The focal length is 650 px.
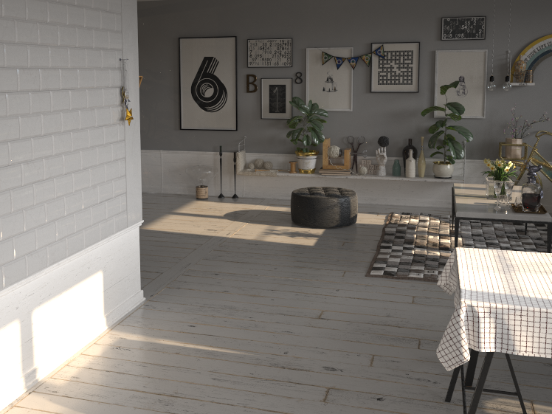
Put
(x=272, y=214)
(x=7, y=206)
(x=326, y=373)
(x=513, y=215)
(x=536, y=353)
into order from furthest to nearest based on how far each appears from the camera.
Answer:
1. (x=272, y=214)
2. (x=513, y=215)
3. (x=326, y=373)
4. (x=7, y=206)
5. (x=536, y=353)

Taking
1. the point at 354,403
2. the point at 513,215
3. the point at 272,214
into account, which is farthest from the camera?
the point at 272,214

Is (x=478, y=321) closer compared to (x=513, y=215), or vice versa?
(x=478, y=321)

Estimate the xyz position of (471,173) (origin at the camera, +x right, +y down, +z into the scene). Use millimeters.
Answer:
(2341, -406, 7973)

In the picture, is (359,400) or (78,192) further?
(78,192)

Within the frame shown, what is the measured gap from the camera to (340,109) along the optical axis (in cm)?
817

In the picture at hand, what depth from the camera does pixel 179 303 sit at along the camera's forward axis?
4.74 meters

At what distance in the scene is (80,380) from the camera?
11.7 ft

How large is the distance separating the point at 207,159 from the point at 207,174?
0.46m

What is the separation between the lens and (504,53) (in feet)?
25.0

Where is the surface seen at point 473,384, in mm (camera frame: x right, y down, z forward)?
(1038, 928, 3620)

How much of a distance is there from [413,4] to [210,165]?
330 cm

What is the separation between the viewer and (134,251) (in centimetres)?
464

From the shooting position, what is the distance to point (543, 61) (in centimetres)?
754

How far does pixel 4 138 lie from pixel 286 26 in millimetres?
5616

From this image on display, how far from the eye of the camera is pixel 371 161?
8.17 metres

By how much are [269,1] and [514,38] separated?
296 centimetres

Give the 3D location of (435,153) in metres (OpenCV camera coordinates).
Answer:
(1.88, -0.64, 7.80)

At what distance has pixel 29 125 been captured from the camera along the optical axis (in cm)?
328

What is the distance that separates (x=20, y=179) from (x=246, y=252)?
306 centimetres

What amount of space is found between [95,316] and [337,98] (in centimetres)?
489

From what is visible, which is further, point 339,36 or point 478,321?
point 339,36

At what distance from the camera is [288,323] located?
440 centimetres
